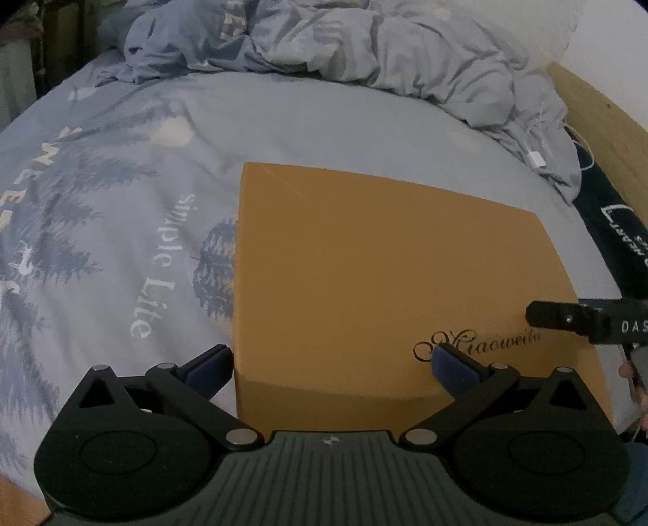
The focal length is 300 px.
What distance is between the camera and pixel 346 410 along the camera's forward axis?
0.12 m

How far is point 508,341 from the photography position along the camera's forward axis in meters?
0.16

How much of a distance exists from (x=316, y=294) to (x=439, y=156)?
1.565 feet

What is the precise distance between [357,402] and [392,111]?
2.050 ft

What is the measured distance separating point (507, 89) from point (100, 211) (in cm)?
97.1

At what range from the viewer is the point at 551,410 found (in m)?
0.06

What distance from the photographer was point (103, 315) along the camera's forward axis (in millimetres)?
195

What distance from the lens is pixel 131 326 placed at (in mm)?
198

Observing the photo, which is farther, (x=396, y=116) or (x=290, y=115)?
(x=396, y=116)

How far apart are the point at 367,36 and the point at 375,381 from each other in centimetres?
77.7

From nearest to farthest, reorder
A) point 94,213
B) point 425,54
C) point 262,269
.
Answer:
point 262,269, point 94,213, point 425,54

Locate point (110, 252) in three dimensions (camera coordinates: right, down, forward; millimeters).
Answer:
(-212, -23, 228)

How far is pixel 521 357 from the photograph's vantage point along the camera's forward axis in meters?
0.15

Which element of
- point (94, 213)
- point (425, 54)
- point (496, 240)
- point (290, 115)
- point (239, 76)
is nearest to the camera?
point (496, 240)

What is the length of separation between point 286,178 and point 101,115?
1.557 ft

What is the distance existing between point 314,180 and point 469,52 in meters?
0.86

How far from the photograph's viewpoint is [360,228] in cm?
16.8

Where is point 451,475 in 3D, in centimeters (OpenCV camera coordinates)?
(2.3, 3.9, 4.7)

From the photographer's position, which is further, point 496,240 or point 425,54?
point 425,54

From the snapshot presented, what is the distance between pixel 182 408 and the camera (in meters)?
0.07

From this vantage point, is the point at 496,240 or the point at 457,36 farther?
the point at 457,36

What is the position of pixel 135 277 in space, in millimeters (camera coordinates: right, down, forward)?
(-173, 1, 222)

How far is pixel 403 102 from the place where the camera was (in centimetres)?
63.6
